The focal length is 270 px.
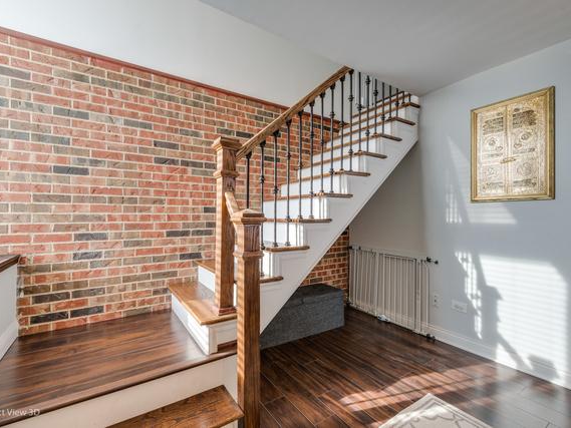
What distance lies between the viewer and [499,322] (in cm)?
243

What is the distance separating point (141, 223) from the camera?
2.33 meters

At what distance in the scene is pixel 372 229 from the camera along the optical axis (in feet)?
11.8

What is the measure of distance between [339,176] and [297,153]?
3.50 ft

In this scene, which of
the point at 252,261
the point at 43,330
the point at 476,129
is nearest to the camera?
the point at 252,261

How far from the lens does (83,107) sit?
6.92 feet

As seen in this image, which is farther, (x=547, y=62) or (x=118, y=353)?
(x=547, y=62)

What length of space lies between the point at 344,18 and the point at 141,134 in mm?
1830

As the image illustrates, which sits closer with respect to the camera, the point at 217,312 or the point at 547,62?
the point at 217,312

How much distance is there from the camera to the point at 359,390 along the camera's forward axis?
206 cm

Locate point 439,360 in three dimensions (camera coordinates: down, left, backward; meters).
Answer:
(1.31, -1.37, -2.46)

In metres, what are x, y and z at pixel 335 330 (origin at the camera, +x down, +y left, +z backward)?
(1.32, -0.56, -3.09)

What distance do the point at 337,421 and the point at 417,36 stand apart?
274cm

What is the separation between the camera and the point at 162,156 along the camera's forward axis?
7.94 feet

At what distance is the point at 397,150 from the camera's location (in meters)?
2.88

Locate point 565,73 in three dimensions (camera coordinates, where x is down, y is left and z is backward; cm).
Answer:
(-108, -214, -211)

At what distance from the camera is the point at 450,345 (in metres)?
2.74

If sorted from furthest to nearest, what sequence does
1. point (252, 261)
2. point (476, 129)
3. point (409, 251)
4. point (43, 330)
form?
point (409, 251), point (476, 129), point (43, 330), point (252, 261)

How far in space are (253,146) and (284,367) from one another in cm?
188

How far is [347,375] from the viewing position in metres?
2.25

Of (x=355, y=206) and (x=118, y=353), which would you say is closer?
(x=118, y=353)

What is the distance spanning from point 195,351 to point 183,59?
250cm

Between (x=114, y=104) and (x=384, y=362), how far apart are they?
3205 mm
